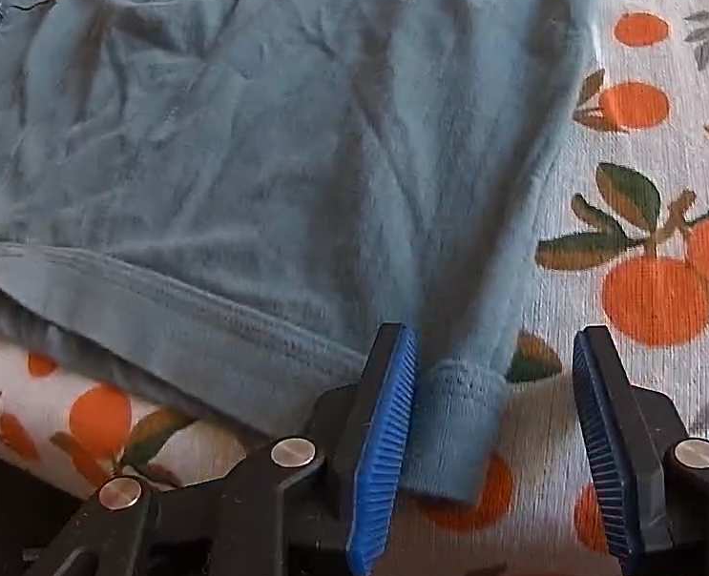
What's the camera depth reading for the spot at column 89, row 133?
about 24.1 centimetres
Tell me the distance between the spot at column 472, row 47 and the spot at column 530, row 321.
about 10.5 centimetres
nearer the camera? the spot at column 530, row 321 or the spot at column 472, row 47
the spot at column 530, row 321
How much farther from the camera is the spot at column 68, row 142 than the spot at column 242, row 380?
about 9.4 centimetres
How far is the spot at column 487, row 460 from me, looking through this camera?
about 12.3 centimetres
